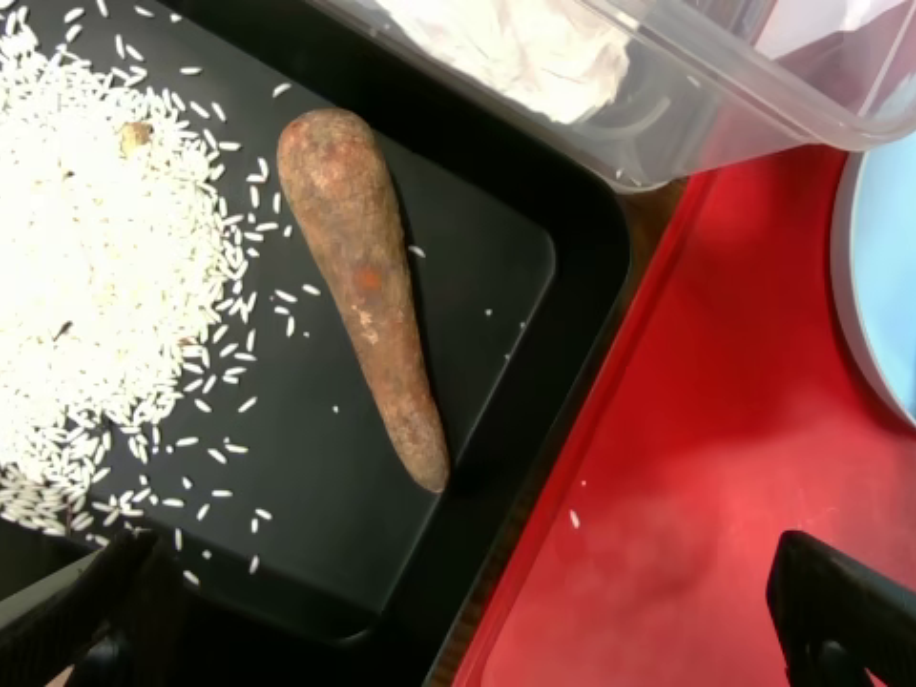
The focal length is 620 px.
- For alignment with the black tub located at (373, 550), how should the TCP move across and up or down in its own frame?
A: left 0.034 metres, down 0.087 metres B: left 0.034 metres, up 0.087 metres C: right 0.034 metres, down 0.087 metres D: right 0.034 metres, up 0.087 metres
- A
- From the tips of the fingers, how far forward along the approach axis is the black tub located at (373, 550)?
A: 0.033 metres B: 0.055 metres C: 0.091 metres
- C
